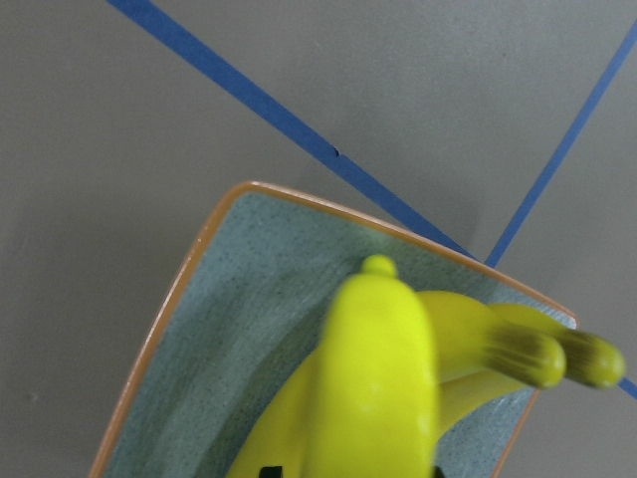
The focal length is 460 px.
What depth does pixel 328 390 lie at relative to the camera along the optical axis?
0.138 m

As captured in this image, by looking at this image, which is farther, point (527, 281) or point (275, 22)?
point (527, 281)

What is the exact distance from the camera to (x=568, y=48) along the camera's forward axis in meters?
0.278

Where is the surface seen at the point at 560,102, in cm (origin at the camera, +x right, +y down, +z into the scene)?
(15.1, -8.6, 28.7)

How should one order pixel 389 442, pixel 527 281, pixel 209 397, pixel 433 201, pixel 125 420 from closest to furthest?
pixel 389 442, pixel 125 420, pixel 209 397, pixel 433 201, pixel 527 281

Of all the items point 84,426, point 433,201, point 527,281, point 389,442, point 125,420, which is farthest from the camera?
point 527,281

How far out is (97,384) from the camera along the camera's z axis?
21.1 cm

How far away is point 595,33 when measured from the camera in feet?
0.932

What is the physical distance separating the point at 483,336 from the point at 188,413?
11.4cm

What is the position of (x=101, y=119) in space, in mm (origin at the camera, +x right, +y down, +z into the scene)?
(-87, -49, 184)

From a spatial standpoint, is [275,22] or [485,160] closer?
[275,22]

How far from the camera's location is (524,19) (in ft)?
0.848

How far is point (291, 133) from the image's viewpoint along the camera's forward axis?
219mm

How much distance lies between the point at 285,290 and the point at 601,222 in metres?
0.269

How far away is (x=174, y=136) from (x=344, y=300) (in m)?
0.103

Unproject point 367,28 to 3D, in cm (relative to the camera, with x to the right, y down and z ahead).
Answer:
(2.4, -10.2, 22.1)

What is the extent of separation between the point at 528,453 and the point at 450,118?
0.287 meters

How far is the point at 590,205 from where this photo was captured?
0.326 m

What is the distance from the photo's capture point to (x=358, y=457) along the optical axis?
125mm

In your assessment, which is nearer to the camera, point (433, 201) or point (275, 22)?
point (275, 22)

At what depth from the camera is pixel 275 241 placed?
0.167 m

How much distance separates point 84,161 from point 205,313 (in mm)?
81

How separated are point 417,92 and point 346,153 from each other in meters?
0.051
